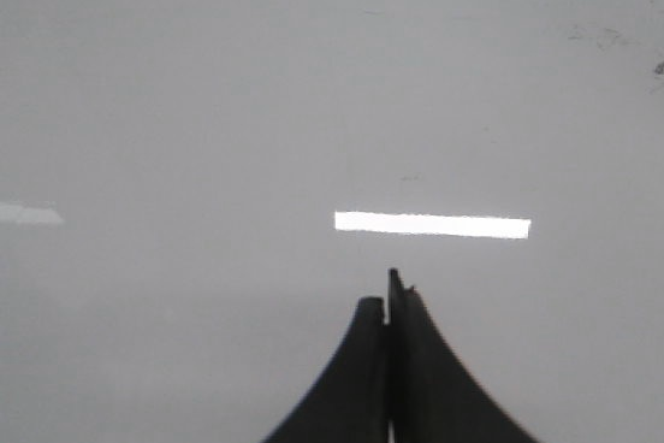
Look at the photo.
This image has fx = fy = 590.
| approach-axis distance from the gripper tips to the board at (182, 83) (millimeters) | 240 |
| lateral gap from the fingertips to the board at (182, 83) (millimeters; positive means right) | -116 |
